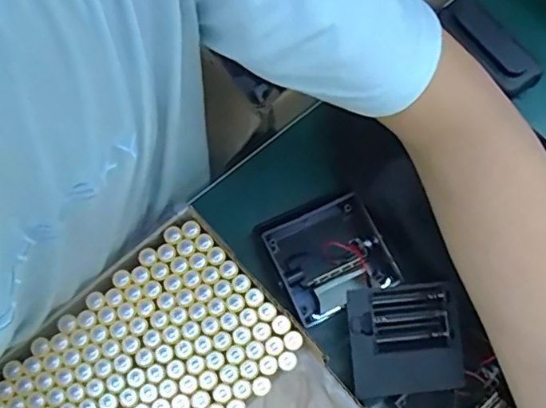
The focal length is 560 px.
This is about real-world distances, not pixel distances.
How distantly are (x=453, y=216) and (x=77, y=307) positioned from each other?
277 mm

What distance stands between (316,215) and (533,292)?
0.196 m

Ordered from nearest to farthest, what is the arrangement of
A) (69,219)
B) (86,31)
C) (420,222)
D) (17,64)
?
(17,64) → (86,31) → (69,219) → (420,222)

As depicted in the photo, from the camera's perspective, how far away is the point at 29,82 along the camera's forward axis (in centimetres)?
23.4

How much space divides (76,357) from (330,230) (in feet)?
0.735

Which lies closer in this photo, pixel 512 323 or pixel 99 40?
pixel 99 40

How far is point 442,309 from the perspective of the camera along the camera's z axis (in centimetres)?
41.9

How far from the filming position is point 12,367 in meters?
0.408

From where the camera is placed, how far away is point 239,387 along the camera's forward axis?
15.91 inches

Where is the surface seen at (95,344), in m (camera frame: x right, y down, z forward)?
(-0.130, 0.103, 0.413)

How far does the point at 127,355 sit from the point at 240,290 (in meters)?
0.094

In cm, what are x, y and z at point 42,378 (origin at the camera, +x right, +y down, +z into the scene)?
(-16.6, 12.6, 40.7)

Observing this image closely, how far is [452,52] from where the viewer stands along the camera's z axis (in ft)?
1.158

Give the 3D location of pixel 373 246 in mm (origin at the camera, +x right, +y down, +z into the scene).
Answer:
(82, 35, 460)

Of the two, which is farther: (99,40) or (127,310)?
(127,310)

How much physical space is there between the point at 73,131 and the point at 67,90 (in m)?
0.024

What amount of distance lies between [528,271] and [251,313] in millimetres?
192

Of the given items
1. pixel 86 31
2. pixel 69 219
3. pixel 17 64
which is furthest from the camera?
pixel 69 219

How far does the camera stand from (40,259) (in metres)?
0.314

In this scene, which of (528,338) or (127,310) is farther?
(127,310)

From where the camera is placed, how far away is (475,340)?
0.421 meters

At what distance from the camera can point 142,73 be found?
0.292 m

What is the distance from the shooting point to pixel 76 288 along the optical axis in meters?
0.408
